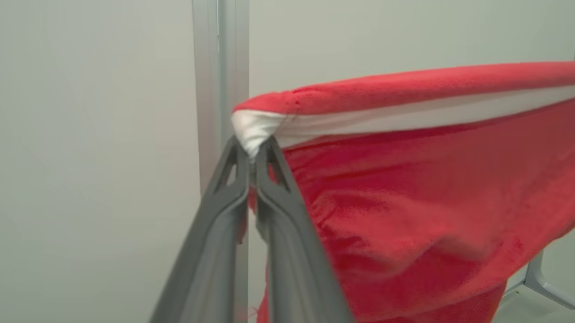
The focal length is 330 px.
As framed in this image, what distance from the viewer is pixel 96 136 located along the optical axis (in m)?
0.311

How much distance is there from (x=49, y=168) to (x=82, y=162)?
0.030 m

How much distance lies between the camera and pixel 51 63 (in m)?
0.269

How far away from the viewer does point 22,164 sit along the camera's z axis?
281mm

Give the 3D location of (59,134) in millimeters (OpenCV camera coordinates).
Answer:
(-222, -25, 291)

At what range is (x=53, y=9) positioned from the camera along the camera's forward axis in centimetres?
25.7

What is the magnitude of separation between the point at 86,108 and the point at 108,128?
0.029 meters

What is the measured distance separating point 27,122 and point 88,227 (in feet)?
0.422

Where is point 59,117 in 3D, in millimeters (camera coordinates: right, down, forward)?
(-220, -41, 287)

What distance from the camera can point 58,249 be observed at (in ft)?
1.066

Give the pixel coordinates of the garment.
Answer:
(442, 190)

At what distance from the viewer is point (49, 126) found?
0.285 metres

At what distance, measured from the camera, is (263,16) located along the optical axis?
0.384 m

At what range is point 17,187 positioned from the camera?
0.285 m
